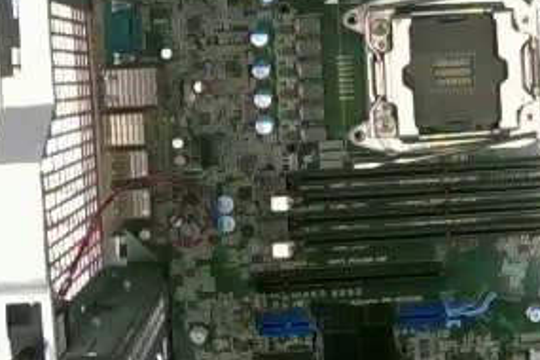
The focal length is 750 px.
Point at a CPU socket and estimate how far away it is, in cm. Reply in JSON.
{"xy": [453, 67], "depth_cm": 36.2}
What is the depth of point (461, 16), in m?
0.361
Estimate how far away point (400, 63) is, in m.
0.357
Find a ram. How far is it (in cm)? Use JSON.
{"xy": [438, 188], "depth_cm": 36.5}
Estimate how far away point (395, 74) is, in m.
0.358
